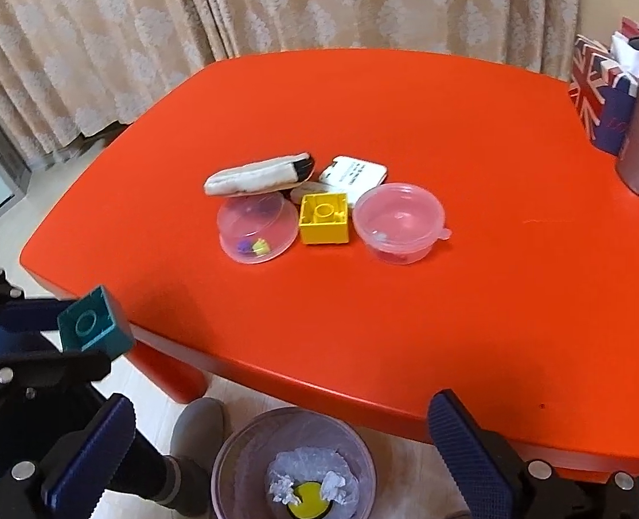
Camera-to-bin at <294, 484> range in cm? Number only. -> 49.9
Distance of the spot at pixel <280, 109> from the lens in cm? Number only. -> 39.2
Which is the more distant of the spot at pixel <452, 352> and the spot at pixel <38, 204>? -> spot at pixel <38, 204>
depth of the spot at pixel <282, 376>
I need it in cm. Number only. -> 18.9
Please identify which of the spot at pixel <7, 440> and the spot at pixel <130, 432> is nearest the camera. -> spot at pixel <130, 432>
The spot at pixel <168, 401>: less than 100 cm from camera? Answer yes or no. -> Yes
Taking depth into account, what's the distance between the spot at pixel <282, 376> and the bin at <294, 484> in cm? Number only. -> 43.5
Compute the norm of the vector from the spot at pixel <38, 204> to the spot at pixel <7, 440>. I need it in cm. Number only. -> 180.4
